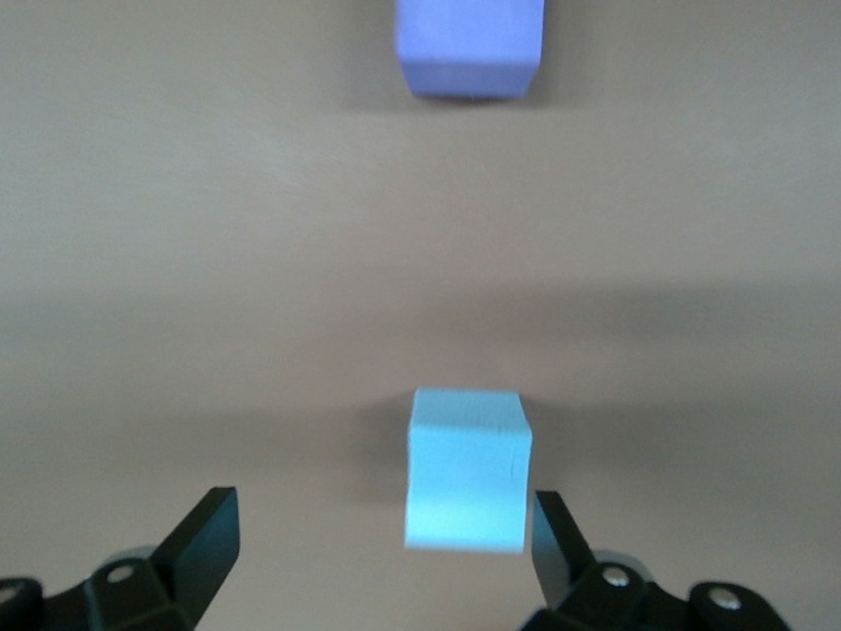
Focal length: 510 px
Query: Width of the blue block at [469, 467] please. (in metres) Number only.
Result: 0.057
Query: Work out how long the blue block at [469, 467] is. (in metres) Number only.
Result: 0.085
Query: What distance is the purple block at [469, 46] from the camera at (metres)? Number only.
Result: 0.210
